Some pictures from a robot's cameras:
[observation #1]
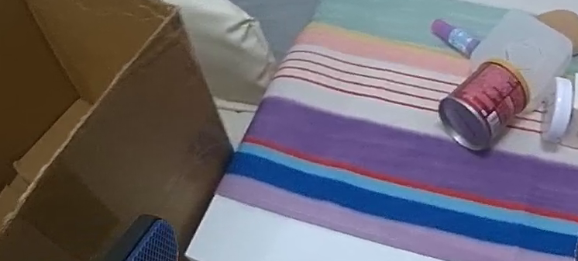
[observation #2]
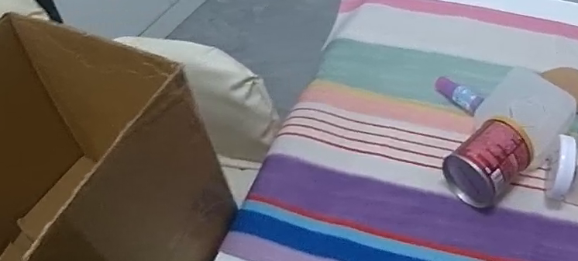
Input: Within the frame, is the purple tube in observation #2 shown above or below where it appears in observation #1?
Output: Below
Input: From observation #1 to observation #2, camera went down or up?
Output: Up
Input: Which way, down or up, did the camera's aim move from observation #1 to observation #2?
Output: Up
